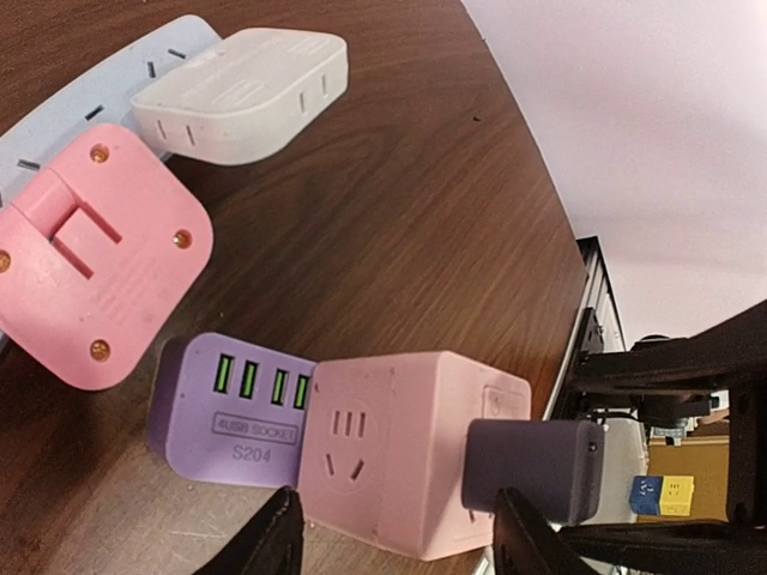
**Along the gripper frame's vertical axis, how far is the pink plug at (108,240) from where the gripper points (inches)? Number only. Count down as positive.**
-2.5

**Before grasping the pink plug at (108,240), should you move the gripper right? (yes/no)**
no

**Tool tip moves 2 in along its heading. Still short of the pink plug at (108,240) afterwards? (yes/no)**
no

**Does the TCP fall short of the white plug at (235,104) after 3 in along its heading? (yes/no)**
no

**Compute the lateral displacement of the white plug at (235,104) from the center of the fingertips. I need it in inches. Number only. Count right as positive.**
-1.7

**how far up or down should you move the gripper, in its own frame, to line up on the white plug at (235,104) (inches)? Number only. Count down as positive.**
-3.7

